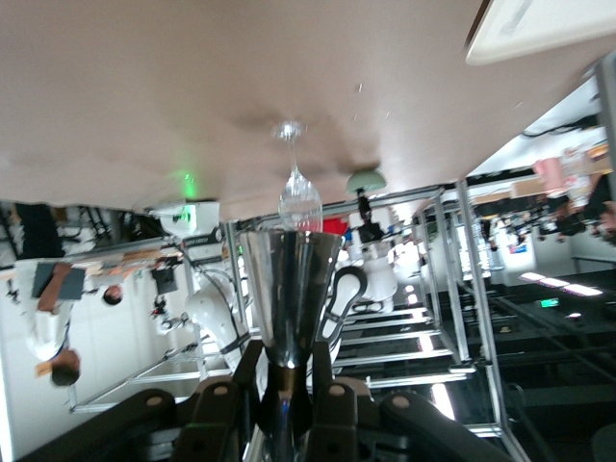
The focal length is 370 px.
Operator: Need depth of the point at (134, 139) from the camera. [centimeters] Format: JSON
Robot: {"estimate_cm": 59.5}
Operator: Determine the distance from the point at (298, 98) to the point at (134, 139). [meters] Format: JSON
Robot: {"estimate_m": 0.274}
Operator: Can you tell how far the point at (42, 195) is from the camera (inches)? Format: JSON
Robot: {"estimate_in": 33.0}
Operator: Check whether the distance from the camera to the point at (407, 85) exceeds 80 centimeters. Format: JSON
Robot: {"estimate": false}
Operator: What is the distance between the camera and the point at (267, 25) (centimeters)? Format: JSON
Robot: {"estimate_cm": 36.0}
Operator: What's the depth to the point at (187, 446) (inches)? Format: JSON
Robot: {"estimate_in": 3.4}
